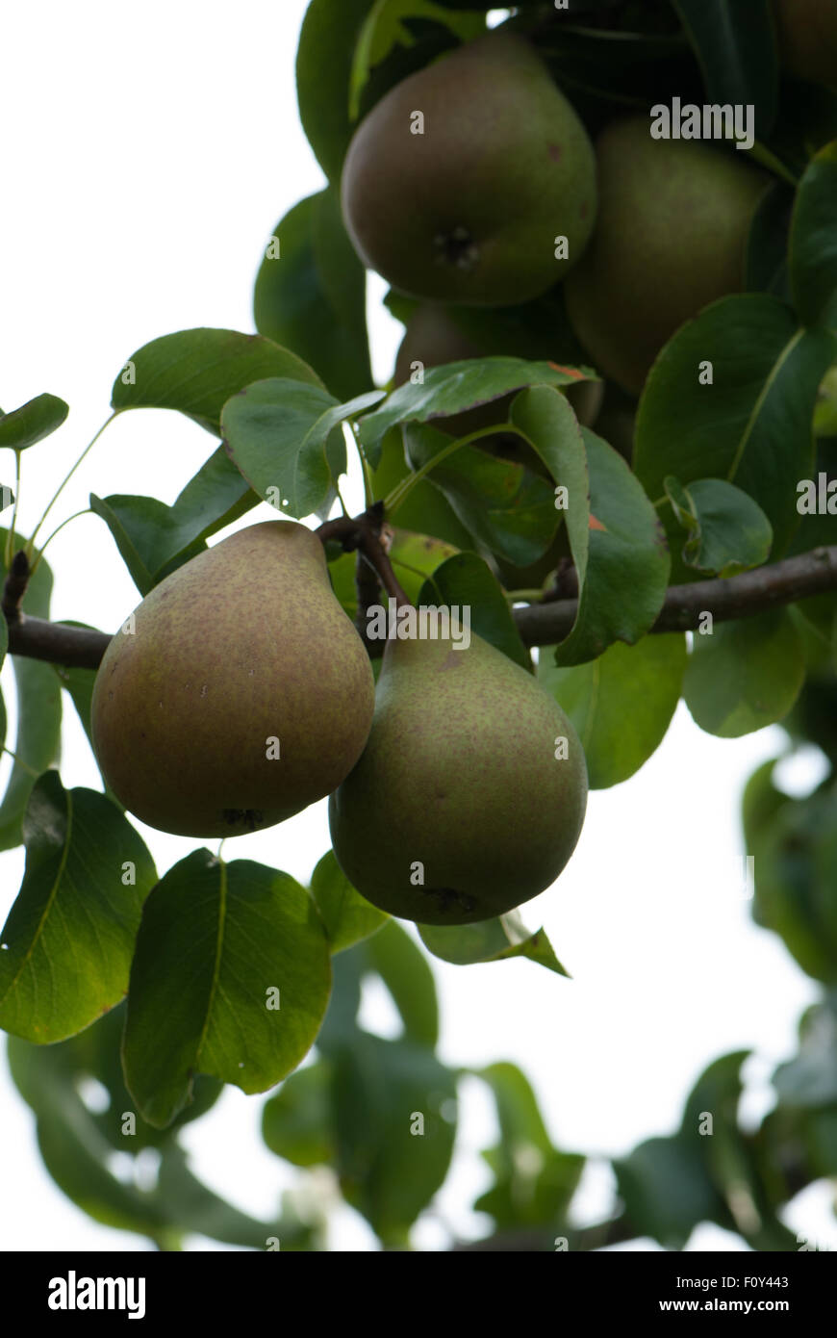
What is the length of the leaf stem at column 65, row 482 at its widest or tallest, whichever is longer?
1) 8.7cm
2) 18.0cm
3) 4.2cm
3
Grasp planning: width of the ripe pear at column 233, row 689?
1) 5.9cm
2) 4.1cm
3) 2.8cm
1
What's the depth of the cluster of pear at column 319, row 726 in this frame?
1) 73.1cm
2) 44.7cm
2
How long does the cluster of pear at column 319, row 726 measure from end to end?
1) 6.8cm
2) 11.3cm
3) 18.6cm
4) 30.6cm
2
